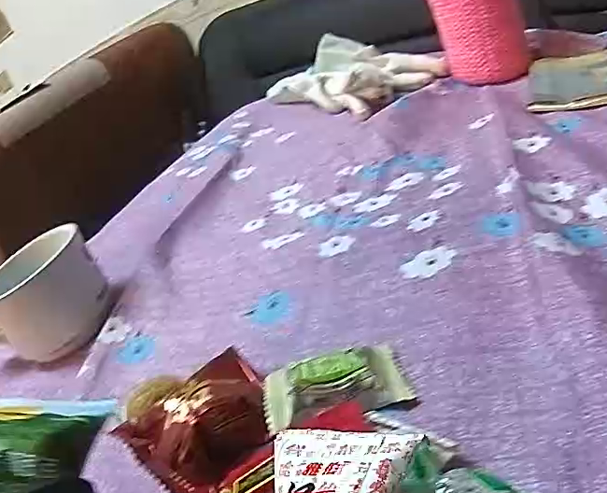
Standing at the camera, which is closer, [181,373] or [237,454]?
[237,454]

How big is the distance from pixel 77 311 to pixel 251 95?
1370mm

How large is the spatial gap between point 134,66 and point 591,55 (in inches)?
58.13

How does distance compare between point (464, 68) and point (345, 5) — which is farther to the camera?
point (345, 5)

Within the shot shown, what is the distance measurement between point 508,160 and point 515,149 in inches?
0.64

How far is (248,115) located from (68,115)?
975 mm

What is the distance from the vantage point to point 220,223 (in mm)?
440

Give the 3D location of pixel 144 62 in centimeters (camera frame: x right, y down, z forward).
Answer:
(-48.6, -60.2, 170.0)

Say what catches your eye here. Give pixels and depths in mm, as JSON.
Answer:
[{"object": "crumpled cloth", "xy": [354, 76], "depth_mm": 523}, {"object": "pale green packet", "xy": [335, 379], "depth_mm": 209}, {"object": "dark red packet", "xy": [200, 430], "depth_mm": 206}]

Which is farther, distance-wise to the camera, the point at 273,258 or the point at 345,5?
the point at 345,5

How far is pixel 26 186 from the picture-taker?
1328mm

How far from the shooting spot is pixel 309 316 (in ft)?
0.93

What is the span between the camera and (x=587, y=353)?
18.8 centimetres

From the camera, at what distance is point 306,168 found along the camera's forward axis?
47.6 centimetres

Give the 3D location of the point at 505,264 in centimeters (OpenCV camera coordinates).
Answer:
(9.3, 0.5, 25.5)

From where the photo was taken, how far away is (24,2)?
2036 millimetres

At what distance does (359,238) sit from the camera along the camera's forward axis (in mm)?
327

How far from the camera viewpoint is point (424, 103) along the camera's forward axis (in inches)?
19.53
